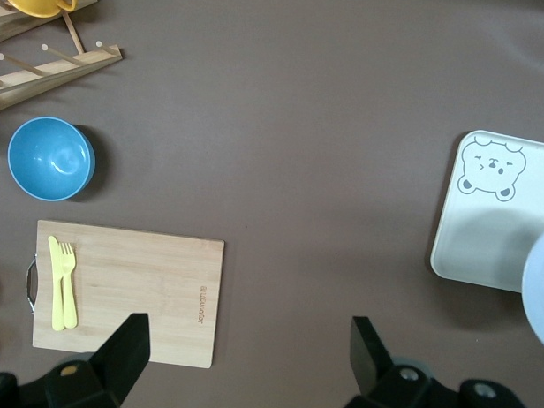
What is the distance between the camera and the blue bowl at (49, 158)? 582 millimeters
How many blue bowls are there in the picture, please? There is one blue bowl.
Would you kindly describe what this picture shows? The picture shows a grey tabletop with a blue bowl, a wooden cutting board holding a yellow knife and fork, a white tray with a bear drawing, part of a wooden rack with a yellow cup, and two black gripper fingers at the bottom edge.
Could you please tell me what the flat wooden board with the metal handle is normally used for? It is normally used as a surface for cutting and preparing food.
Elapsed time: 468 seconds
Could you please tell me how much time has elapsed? The elapsed time is 468 seconds.
